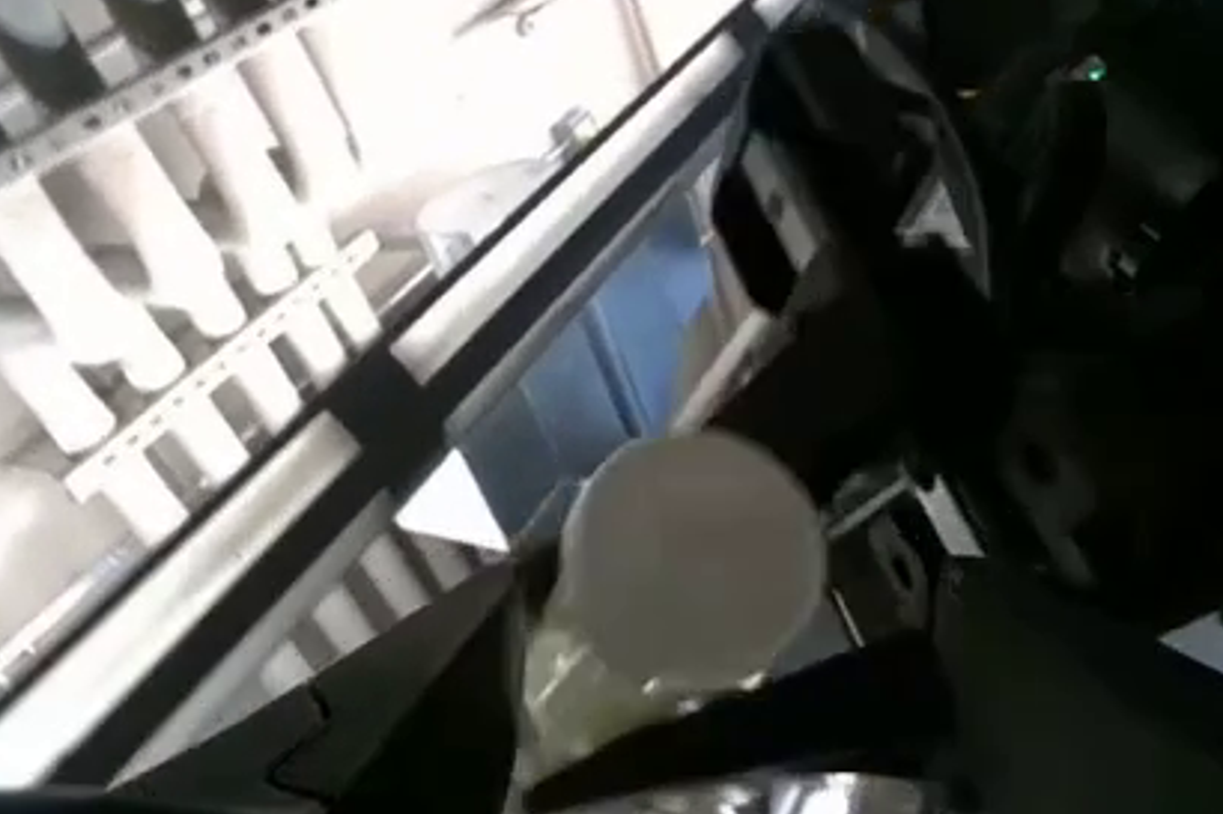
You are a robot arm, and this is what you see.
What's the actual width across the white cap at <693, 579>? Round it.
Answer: 3 cm.
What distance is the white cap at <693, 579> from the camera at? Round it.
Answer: 10 cm.
